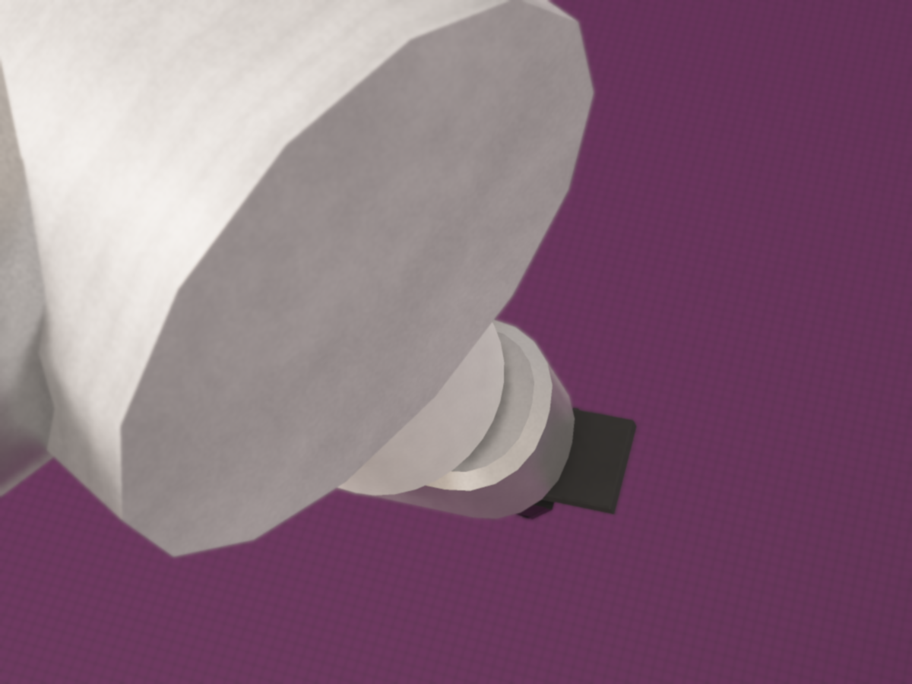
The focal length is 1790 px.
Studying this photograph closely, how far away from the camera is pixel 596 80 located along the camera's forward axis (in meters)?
1.79

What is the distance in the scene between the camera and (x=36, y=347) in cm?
23.9

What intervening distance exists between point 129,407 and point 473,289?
82mm

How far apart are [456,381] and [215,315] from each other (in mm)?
145

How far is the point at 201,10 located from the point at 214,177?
2.4 centimetres

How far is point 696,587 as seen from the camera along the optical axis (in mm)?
1515

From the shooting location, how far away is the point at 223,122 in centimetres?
22.5

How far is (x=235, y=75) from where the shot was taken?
0.23 metres

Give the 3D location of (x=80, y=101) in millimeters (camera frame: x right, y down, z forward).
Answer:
(-49, -31, 232)

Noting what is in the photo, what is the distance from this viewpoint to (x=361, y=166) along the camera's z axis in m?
0.24

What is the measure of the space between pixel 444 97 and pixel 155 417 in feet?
0.19

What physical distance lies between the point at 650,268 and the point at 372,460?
131.4 centimetres

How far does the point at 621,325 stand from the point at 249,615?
43.1cm

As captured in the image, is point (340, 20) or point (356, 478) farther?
point (356, 478)

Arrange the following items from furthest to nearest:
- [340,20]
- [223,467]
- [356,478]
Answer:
1. [356,478]
2. [223,467]
3. [340,20]

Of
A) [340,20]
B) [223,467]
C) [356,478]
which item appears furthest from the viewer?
[356,478]

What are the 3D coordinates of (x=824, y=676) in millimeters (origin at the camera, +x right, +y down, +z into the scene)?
(304, 276, 1474)

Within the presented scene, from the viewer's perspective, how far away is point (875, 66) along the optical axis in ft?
5.88

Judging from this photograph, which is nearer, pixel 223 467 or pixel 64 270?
pixel 64 270

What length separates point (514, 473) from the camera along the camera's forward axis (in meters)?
0.41

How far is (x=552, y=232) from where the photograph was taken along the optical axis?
169.8 cm

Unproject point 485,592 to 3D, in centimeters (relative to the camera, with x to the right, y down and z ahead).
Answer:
(2.5, 21.3, 151.6)
